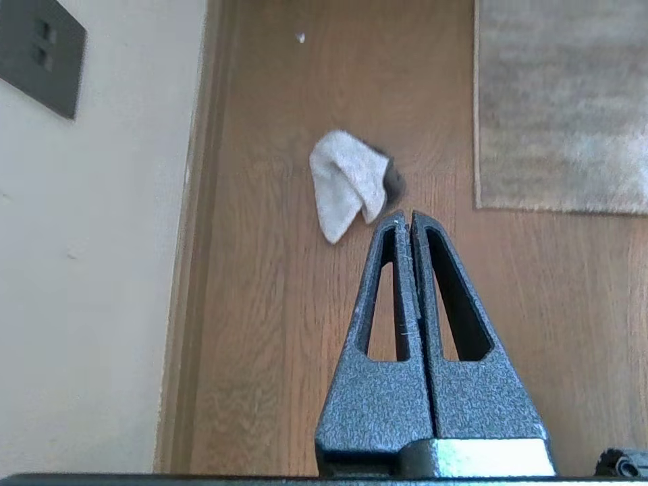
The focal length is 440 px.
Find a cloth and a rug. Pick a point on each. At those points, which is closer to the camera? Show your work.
Cloth: at (347, 166), depth ≈ 61.2 cm
Rug: at (638, 93), depth ≈ 68.9 cm
Depths: 61.2 < 68.9
Closer to the camera: cloth
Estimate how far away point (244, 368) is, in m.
0.638
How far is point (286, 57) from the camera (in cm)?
70.9
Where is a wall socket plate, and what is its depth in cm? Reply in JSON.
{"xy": [32, 42], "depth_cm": 32.2}
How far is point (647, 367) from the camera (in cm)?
63.6
